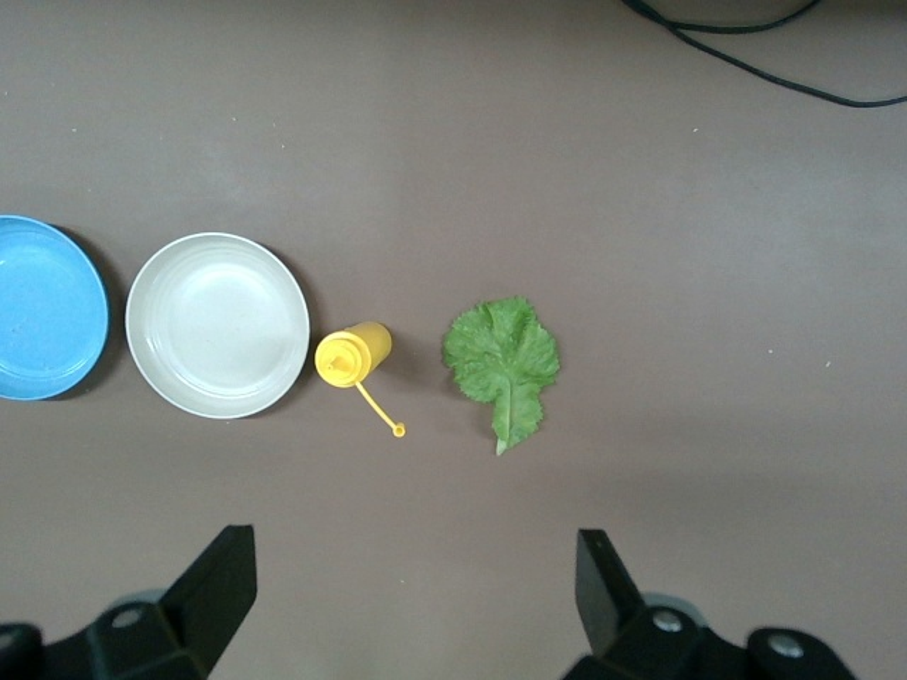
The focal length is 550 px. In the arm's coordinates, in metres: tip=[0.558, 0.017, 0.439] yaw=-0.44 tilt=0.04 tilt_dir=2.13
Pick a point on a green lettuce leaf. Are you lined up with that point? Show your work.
Green lettuce leaf: at (502, 360)
Going straight down, the gripper lands at: (456, 359)
Offset right in the image ≈ 0.049 m
Offset up in the image ≈ -0.001 m
Image right, in the arm's axes = (cos(yaw), sin(yaw)) = (cos(-0.44), sin(-0.44)) = (0.905, -0.426)
Image up, in the arm's axes = (-sin(yaw), cos(yaw)) = (0.426, 0.905)
Move = offset right · image right + offset up · image up = 0.049 · (0.905, -0.426) + (-0.001) · (0.426, 0.905) = (0.044, -0.022) m
Goal = tip + move = (0.558, 0.017) + (0.044, -0.022) = (0.602, -0.005) m
Distance to move = √(0.044² + (-0.022)²) = 0.049 m
Lined up (within 0.02 m)? 0.049 ≥ 0.02, so no
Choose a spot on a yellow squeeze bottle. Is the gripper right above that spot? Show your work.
Yellow squeeze bottle: at (350, 353)
Going straight down, the gripper lands at: (456, 359)
Offset right in the image ≈ -0.083 m
Offset up in the image ≈ 0.024 m
Image right, in the arm's axes = (cos(yaw), sin(yaw)) = (cos(-0.44), sin(-0.44)) = (0.905, -0.426)
Image up, in the arm's axes = (-sin(yaw), cos(yaw)) = (0.426, 0.905)
Move = offset right · image right + offset up · image up = -0.083 · (0.905, -0.426) + 0.024 · (0.426, 0.905) = (-0.065, 0.057) m
Goal = tip + move = (0.558, 0.017) + (-0.065, 0.057) = (0.493, 0.074) m
Distance to move = √((-0.065)² + 0.057²) = 0.086 m
Lined up (within 0.02 m)? 0.086 ≥ 0.02, so no
